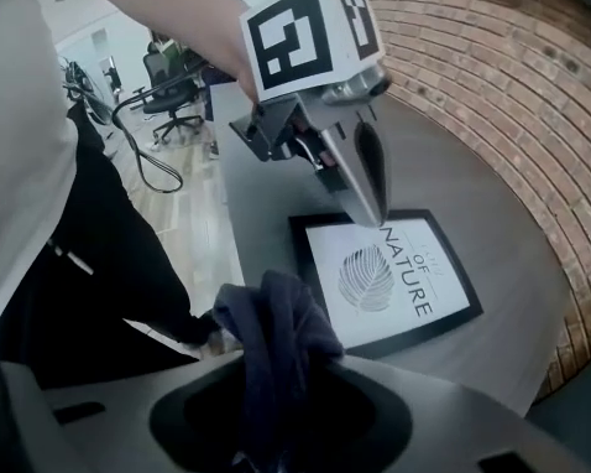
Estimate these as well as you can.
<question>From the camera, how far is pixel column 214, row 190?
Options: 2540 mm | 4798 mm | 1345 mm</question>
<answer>1345 mm</answer>
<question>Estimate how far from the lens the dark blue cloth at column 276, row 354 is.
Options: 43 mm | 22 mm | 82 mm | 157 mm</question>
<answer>82 mm</answer>
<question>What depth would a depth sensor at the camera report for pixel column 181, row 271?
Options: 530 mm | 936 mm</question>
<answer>936 mm</answer>
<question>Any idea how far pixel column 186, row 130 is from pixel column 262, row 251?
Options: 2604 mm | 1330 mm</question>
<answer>2604 mm</answer>
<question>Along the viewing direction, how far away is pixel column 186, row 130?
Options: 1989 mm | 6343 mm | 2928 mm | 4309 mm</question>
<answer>1989 mm</answer>
